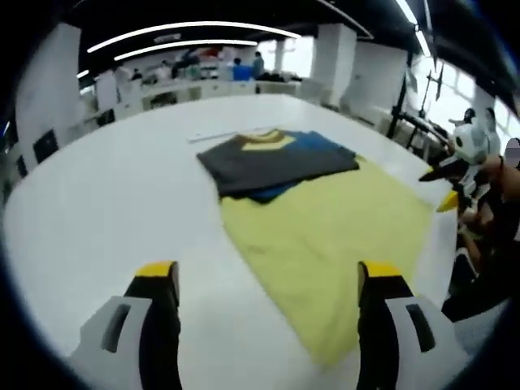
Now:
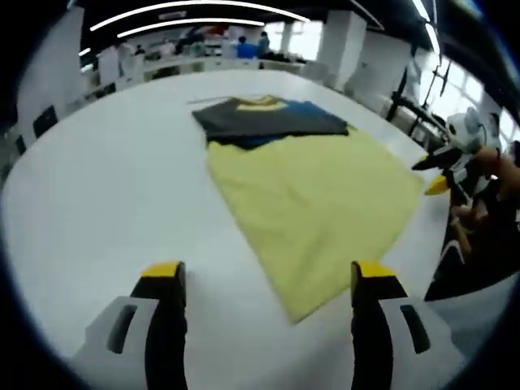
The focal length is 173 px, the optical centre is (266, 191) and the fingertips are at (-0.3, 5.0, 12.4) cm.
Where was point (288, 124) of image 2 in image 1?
[299, 167]
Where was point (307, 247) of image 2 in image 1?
[332, 305]
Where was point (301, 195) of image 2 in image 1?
[320, 250]
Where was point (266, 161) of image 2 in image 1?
[282, 214]
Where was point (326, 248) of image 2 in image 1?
[348, 301]
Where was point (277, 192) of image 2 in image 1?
[298, 252]
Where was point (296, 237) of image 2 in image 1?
[321, 298]
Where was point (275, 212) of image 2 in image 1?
[300, 276]
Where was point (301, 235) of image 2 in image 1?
[325, 295]
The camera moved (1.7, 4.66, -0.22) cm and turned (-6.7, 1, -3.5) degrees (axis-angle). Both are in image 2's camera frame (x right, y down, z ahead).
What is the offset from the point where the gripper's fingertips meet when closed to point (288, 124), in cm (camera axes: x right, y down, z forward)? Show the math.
In image 1: (299, 167)
Lens distortion: too large to triangulate
Depth ~ 30.5 cm
Right of the camera ~ 4.0 cm
Down from the camera ~ -12.4 cm
Offset = (right, down, depth) - fingertips = (4.0, -12.4, 30.5) - (-0.3, 5.0, 12.4) = (4.3, -17.4, 18.1) cm
Between the fingers? no
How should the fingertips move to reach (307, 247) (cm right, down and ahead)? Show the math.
In image 1: (332, 305)
Lens distortion: too large to triangulate
Depth ~ 14.3 cm
Right of the camera ~ 3.6 cm
Down from the camera ~ 4.9 cm
Offset = (right, down, depth) - fingertips = (3.6, 4.9, 14.3) - (-0.3, 5.0, 12.4) = (3.9, -0.1, 1.9) cm
Between the fingers? no
